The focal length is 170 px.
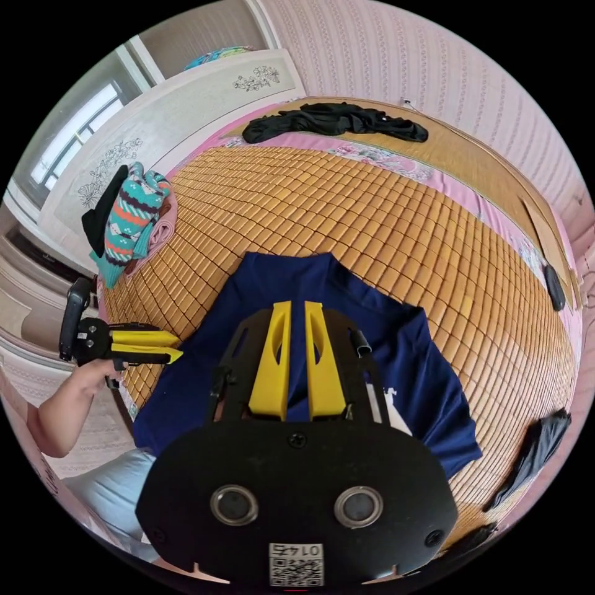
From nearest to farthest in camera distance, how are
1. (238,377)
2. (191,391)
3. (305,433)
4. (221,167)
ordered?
1. (305,433)
2. (238,377)
3. (191,391)
4. (221,167)

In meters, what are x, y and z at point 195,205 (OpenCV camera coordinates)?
(-0.303, -0.285, 0.407)

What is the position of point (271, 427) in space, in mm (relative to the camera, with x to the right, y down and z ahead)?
(-9, 40, 47)

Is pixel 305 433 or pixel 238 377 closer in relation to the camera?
pixel 305 433

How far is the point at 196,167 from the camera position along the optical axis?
1.729 feet

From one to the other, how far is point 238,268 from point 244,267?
0.011m

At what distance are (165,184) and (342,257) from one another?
0.562 metres

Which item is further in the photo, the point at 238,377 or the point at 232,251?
the point at 232,251

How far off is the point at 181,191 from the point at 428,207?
2.491 feet

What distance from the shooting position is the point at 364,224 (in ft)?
0.918

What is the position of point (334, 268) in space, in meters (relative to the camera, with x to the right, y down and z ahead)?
(0.054, -0.053, 0.258)

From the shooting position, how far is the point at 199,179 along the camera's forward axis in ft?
1.539

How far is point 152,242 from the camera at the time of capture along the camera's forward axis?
1.176 ft

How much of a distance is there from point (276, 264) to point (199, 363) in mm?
204

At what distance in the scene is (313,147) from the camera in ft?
1.302

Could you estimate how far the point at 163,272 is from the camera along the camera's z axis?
1.142 ft

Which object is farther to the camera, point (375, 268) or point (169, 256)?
point (169, 256)

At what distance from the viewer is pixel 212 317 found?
0.262 m

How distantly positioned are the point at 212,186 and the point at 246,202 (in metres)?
0.205

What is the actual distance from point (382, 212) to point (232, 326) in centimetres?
33.3

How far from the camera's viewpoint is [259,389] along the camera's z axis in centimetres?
6.4

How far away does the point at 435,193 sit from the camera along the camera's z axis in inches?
10.76

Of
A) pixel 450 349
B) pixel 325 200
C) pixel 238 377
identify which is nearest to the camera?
pixel 238 377
